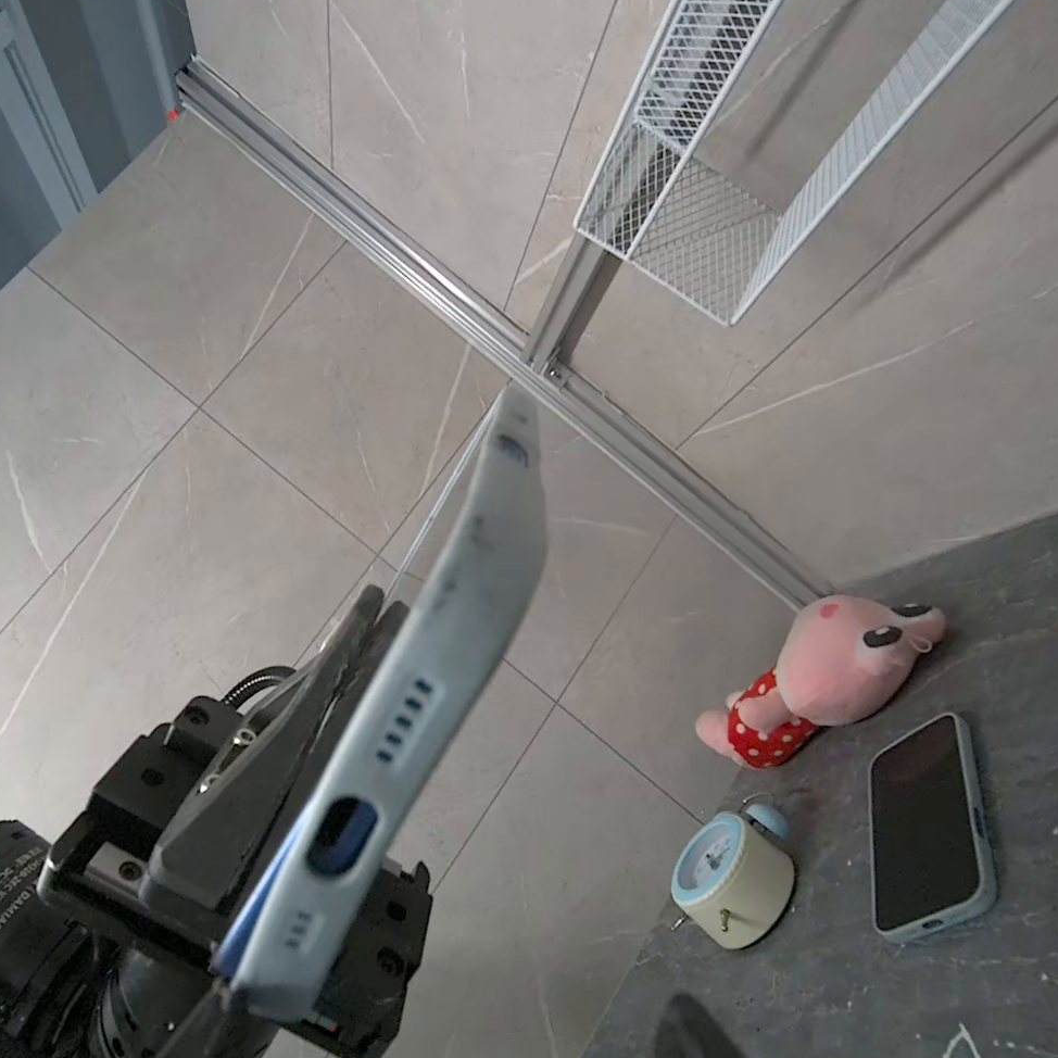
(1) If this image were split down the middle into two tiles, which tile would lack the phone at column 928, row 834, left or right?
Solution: Left.
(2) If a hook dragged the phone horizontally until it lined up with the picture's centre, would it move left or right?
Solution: Left.
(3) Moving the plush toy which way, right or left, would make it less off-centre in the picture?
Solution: Left.
